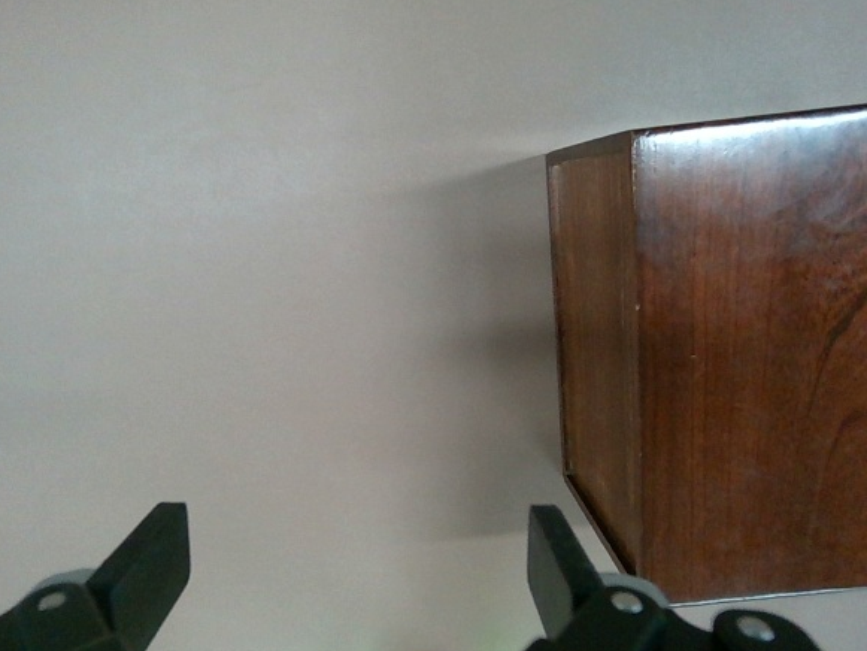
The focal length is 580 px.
Find the gripper-frame vertical offset from the pointing axis to the block located at (x=709, y=242). In metres, please. Round it. Use a full sentence. Answer: The up/down move of the end effector in its own frame that lines it up with the block located at (x=709, y=242) is 0.09 m up.
Before grasping the block located at (x=709, y=242), does the gripper need to go left? Answer: No
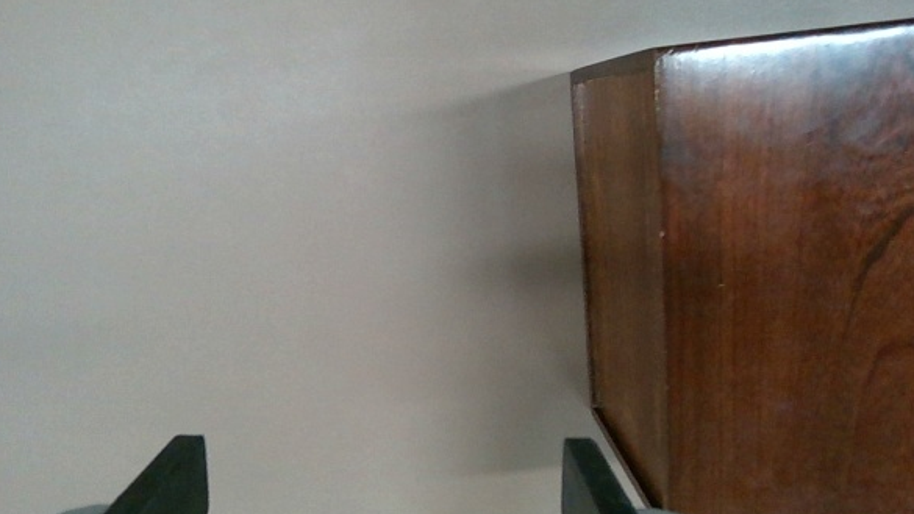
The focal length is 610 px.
Find the gripper-frame vertical offset from the pointing axis to the block located at (x=749, y=164). In metres, please. Round it. Use a full sentence. Answer: The up/down move of the end effector in its own frame that lines it up with the block located at (x=749, y=164) is 0.09 m up.
Before grasping the block located at (x=749, y=164), does the gripper need to go left? Answer: No
